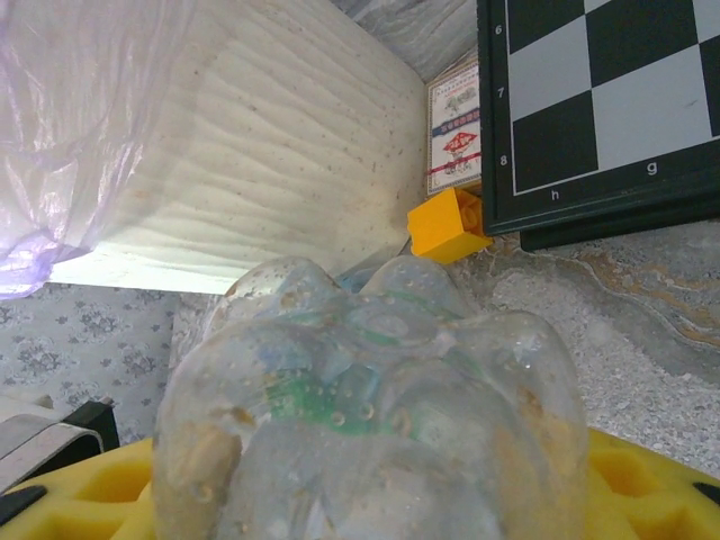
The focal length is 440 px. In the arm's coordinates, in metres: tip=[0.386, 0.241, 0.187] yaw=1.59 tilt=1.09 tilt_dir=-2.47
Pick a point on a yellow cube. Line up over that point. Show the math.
Yellow cube: at (446, 224)
Where the gripper would land: (647, 423)
Offset right in the picture ≈ -0.072 m
Offset up in the picture ≈ 0.114 m
Picture right, in the arm's axes = (cos(yaw), sin(yaw)) = (cos(1.59), sin(1.59)) = (-0.019, 1.000)
Picture up, in the arm's axes = (-sin(yaw), cos(yaw)) = (-1.000, -0.019)
Move = offset right · picture right + offset up · picture up = -0.072 · (-0.019, 1.000) + 0.114 · (-1.000, -0.019) = (-0.113, -0.074) m
Target = tip + move = (0.386, 0.241) + (-0.113, -0.074) = (0.273, 0.167) m
Length of the move = √((-0.113)² + (-0.074)²) = 0.135 m
Lined up before moving (within 0.02 m)? 0.135 ≥ 0.02, so no
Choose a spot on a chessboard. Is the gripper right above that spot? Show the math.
Chessboard: at (601, 96)
Where the gripper would land: (647, 423)
Offset right in the picture ≈ 0.026 m, ignoring height (the point only appears left of the landing spot because of the viewpoint)
Offset up in the picture ≈ 0.139 m
Picture right, in the arm's axes = (cos(yaw), sin(yaw)) = (cos(1.59), sin(1.59)) = (-0.019, 1.000)
Picture up, in the arm's axes = (-sin(yaw), cos(yaw)) = (-1.000, -0.019)
Move = offset right · picture right + offset up · picture up = 0.026 · (-0.019, 1.000) + 0.139 · (-1.000, -0.019) = (-0.139, 0.023) m
Target = tip + move = (0.386, 0.241) + (-0.139, 0.023) = (0.247, 0.264) m
Length of the move = √((-0.139)² + 0.023²) = 0.141 m
Lined up (within 0.02 m)? 0.141 ≥ 0.02, so no
